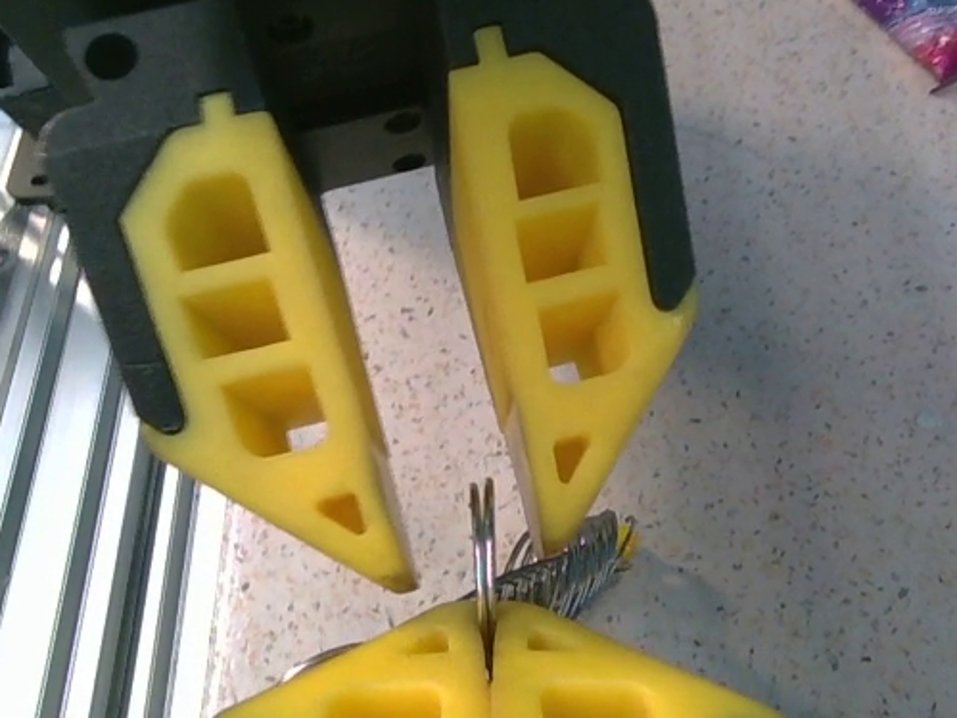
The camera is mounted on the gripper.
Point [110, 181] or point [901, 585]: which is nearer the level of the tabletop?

Point [901, 585]

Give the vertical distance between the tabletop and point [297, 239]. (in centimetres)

21.0 cm

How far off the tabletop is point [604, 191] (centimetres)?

20.9 cm

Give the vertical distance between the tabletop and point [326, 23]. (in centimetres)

21.0 cm

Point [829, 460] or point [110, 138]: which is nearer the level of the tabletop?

Point [829, 460]

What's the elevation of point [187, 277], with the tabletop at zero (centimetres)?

20.9 cm

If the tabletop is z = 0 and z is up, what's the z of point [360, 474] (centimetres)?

19.4 cm

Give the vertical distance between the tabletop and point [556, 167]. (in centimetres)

20.4 cm

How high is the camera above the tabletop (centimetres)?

28.5 cm

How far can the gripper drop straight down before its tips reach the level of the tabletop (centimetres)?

18.6 cm

